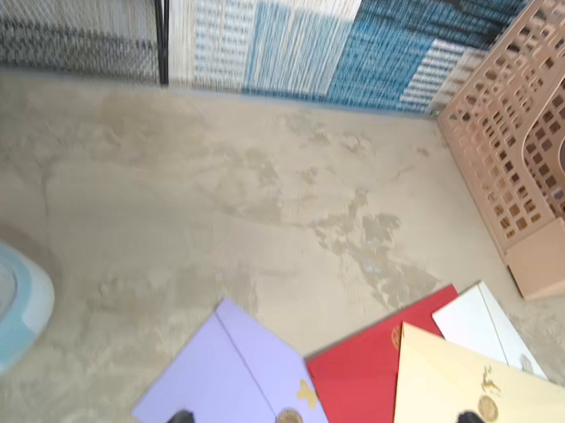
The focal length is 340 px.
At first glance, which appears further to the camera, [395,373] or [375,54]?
[375,54]

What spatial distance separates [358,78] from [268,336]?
372 millimetres

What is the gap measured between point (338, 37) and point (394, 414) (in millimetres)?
417

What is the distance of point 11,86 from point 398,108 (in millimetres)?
501

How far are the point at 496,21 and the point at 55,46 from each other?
1.824ft

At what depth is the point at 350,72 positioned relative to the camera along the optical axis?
19.43 inches

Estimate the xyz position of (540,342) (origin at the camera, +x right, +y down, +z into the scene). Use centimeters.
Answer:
(33.1, 15.7, 38.3)

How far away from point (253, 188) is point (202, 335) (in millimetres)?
161

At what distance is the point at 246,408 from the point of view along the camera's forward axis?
0.28 metres

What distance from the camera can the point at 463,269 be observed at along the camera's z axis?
414 mm

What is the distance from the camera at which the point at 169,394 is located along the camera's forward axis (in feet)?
0.89

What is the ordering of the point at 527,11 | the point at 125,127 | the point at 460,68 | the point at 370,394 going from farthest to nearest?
the point at 460,68 → the point at 527,11 → the point at 125,127 → the point at 370,394

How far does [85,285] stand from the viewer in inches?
11.81

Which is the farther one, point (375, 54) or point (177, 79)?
point (375, 54)

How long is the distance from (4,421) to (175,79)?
349 millimetres

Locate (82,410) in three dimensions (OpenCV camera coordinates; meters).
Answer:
(-0.139, 0.133, 0.255)

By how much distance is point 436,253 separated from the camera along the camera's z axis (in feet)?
1.36

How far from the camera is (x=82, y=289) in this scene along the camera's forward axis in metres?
0.30

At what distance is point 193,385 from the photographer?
0.28 m

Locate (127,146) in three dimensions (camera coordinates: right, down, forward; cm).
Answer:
(-15.5, -6.1, 38.2)

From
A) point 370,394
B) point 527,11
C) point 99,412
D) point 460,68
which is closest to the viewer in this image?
point 99,412

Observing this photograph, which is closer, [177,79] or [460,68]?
[177,79]

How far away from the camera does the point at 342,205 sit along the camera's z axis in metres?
0.41
